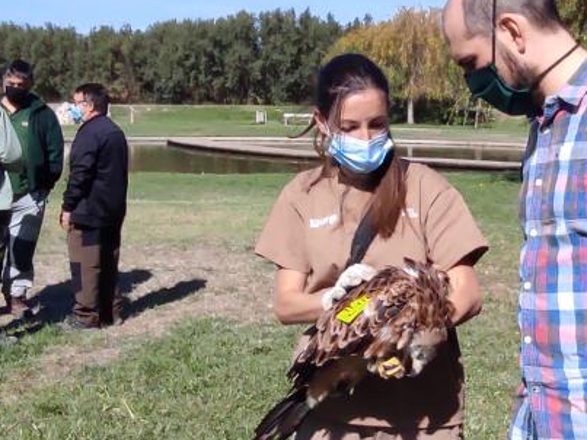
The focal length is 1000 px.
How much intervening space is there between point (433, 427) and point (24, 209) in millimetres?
6187

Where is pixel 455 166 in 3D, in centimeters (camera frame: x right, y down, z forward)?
(414, -137, 2555)

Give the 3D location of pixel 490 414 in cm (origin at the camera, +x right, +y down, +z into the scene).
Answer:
(114, 114, 576)

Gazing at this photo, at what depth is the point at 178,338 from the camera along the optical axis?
780 centimetres

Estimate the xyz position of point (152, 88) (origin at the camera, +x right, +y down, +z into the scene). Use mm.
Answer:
(-10686, -10155, 79969)

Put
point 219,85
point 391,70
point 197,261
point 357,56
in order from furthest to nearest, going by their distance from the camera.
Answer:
point 219,85, point 391,70, point 197,261, point 357,56

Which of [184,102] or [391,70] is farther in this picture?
[184,102]

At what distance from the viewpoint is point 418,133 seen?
46235mm

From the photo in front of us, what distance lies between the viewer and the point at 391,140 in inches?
116

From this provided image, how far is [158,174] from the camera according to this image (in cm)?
2416

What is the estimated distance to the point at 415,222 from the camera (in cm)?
288

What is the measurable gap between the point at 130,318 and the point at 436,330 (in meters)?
6.37

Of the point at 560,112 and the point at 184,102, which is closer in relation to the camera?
the point at 560,112

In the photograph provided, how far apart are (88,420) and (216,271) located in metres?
4.89

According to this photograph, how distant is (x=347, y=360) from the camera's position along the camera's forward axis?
2690mm

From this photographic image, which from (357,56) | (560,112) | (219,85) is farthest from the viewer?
(219,85)

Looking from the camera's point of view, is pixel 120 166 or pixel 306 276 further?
pixel 120 166

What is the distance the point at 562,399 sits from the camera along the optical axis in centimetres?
214

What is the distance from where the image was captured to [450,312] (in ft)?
8.87

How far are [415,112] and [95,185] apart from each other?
5757 cm

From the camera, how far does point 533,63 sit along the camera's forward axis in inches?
88.1

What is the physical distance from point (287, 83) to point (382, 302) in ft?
250

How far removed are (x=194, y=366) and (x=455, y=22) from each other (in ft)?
16.4
